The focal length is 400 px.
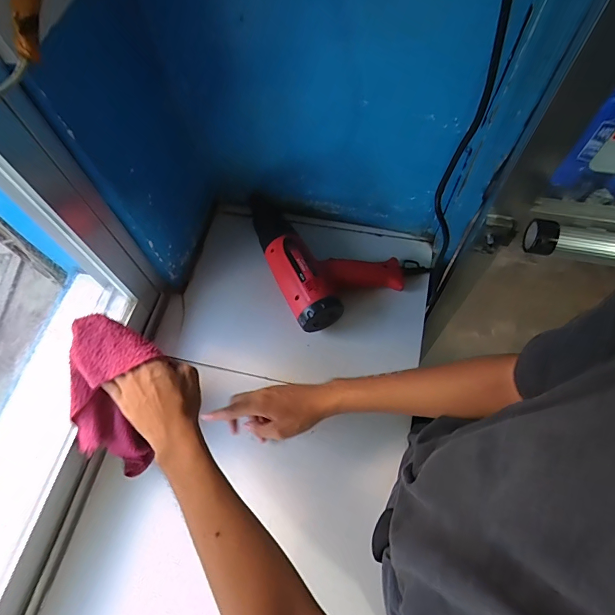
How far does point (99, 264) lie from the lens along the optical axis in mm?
494

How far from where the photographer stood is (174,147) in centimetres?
60.4

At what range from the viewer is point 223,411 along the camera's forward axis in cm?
50.9

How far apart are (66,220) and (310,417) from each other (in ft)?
1.164

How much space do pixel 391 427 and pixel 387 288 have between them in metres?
0.215

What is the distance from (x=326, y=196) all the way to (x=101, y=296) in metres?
0.423

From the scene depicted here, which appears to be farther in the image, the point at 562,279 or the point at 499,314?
the point at 499,314

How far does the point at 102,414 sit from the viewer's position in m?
0.498

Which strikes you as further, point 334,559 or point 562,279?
point 562,279

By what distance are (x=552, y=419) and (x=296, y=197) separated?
0.540 m

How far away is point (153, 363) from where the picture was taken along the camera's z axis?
17.18 inches

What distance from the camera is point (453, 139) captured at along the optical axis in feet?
1.700

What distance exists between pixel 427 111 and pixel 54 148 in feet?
1.372

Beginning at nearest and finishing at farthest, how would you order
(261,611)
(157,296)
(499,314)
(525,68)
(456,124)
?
(261,611) < (525,68) < (456,124) < (157,296) < (499,314)

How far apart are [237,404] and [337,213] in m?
0.377

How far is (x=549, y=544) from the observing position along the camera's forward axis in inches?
8.50

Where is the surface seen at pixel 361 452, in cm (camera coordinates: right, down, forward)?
(7.7, 20.6, 56.1)

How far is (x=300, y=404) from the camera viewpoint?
1.640ft

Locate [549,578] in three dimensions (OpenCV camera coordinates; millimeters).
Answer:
(126, 141, 206)

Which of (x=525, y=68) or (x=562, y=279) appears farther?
(x=562, y=279)

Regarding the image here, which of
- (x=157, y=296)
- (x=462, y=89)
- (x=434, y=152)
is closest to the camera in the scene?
(x=462, y=89)

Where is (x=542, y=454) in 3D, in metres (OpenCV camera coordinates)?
(0.149, 0.093, 0.251)

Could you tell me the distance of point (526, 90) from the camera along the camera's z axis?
0.421 meters
